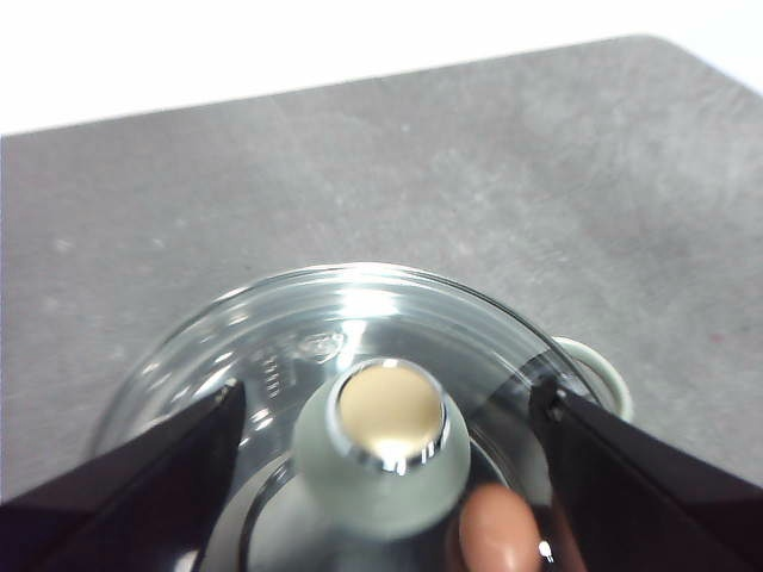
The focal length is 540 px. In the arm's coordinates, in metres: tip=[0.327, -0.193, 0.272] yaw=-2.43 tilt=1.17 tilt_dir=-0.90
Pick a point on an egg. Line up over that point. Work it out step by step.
Egg: at (498, 536)
Going straight down, the gripper lands at: (369, 534)
Gap right in the image ≈ 0.070 m
Gap up in the image ≈ 0.034 m
Image right, in the arm's axes = (cos(yaw), sin(yaw)) = (cos(-2.43), sin(-2.43)) = (-0.757, -0.653)
Image up, in the arm's axes = (-sin(yaw), cos(yaw)) = (0.653, -0.757)
Move = gap right × image right + gap up × image up = 0.070 × (-0.757, -0.653) + 0.034 × (0.653, -0.757) = (-0.031, -0.071) m
New position = tip + move = (0.327, -0.193) + (-0.031, -0.071) = (0.296, -0.264) m
Length of the move = √((-0.031)² + (-0.071)²) = 0.077 m
Lined up before moving (within 0.02 m)? 0.077 ≥ 0.02, so no
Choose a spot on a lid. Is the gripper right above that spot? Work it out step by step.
Lid: at (351, 330)
Going straight down, the gripper lands at: (369, 534)
Gap right in the image ≈ -0.011 m
Gap up in the image ≈ 0.125 m
Image right, in the arm's axes = (cos(yaw), sin(yaw)) = (cos(-2.43), sin(-2.43)) = (-0.757, -0.653)
Image up, in the arm's axes = (-sin(yaw), cos(yaw)) = (0.653, -0.757)
Move = gap right × image right + gap up × image up = -0.011 × (-0.757, -0.653) + 0.125 × (0.653, -0.757) = (0.090, -0.087) m
New position = tip + move = (0.327, -0.193) + (0.090, -0.087) = (0.417, -0.280) m
Length of the move = √(0.090² + (-0.087)²) = 0.125 m
Lined up (within 0.02 m)? 0.125 ≥ 0.02, so no
